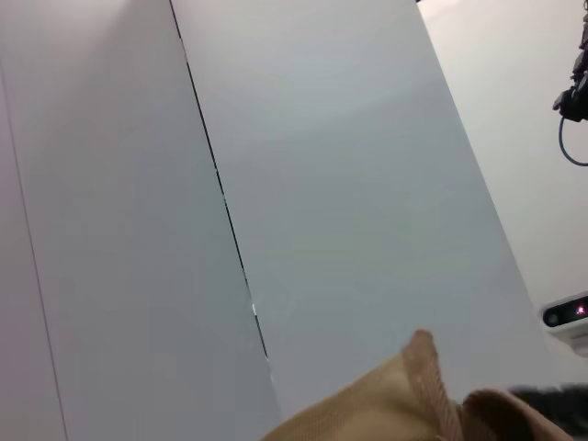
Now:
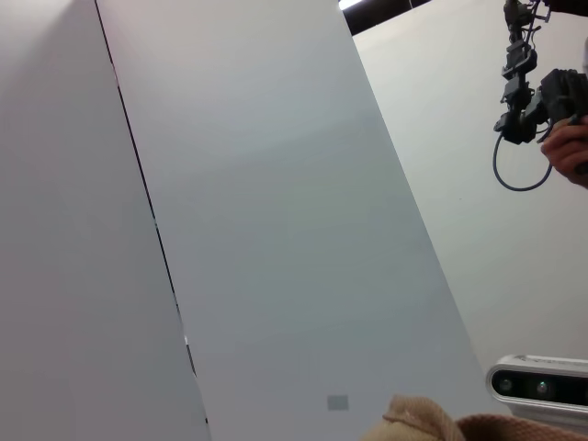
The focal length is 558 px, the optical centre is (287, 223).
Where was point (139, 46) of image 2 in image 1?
[206, 21]
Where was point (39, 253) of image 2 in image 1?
[120, 221]
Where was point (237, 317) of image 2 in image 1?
[301, 284]
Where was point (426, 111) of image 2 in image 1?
[494, 77]
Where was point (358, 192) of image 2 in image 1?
[422, 163]
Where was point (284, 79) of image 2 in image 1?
[348, 50]
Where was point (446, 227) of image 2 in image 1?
[512, 198]
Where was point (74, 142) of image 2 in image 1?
[148, 117]
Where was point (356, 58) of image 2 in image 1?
[421, 26]
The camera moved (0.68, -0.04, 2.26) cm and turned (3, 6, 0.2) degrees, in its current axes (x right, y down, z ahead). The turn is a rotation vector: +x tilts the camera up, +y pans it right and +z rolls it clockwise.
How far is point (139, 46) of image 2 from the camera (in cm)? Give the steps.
Same point in image 1: (206, 21)
Lens distortion: small
Without the rotation = (206, 21) rotated by (-3, -6, -0.2) degrees = (146, 50)
Shift in x = 146 − 139 = 7 px, too small to triangulate
Estimated depth ≈ 98.6 cm
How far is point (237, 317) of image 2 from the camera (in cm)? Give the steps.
Same point in image 1: (301, 284)
Lens distortion: small
Without the rotation = (301, 284) rotated by (-3, -6, -0.2) degrees = (243, 314)
Shift in x = 243 − 237 = 6 px, too small to triangulate
Estimated depth ≈ 87.8 cm
